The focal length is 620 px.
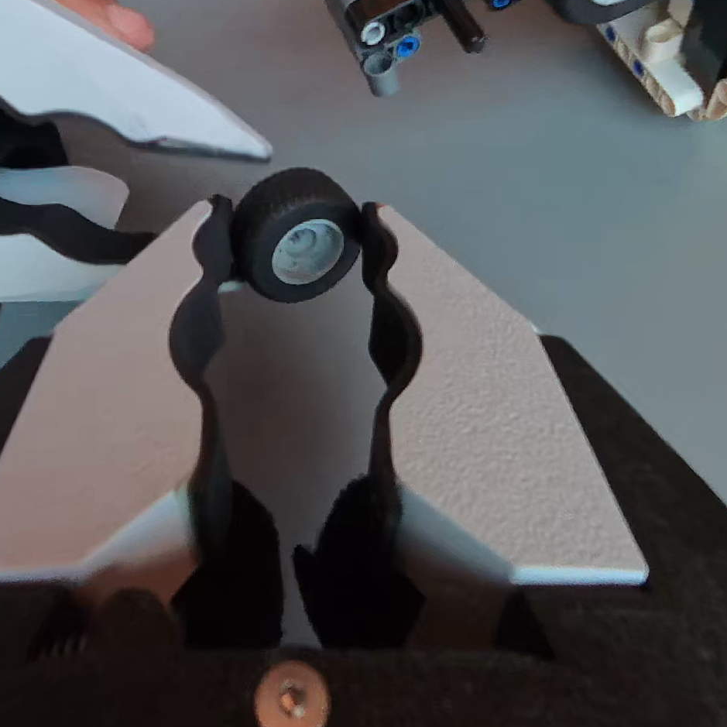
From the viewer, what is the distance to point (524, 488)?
76 mm

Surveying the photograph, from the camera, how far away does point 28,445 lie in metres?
0.075

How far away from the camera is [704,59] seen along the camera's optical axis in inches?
6.66

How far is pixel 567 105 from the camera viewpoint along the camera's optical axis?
0.202m

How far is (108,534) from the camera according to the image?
0.067 metres

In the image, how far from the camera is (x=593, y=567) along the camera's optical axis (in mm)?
70

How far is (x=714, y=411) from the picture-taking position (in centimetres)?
16.8

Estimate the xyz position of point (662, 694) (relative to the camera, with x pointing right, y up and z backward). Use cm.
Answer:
(2.5, -2.7, -6.1)

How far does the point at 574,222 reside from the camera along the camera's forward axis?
0.190 m

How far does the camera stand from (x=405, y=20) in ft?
0.410

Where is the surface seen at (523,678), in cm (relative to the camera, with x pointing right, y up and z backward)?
(1.2, -2.5, -5.7)

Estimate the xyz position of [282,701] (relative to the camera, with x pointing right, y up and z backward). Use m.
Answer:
(-0.007, -0.027, -0.056)
